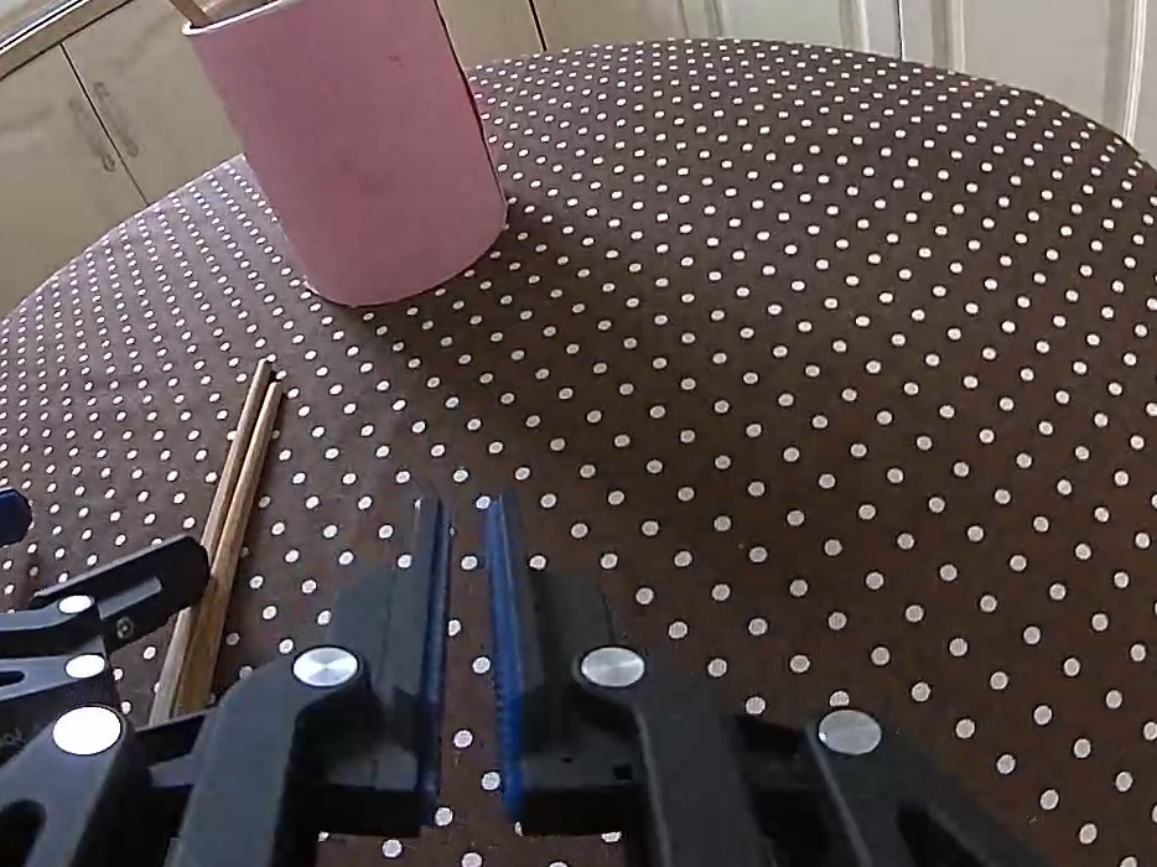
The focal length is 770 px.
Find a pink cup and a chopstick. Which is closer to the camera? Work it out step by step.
Pink cup: at (341, 86), depth ≈ 21.3 cm
Chopstick: at (183, 684), depth ≈ 16.1 cm
Comparison: 16.1 < 21.3
Closer to the camera: chopstick
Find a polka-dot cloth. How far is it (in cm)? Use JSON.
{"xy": [892, 398], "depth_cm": 16.4}
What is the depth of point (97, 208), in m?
1.138
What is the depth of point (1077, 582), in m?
0.112
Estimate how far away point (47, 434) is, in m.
0.268
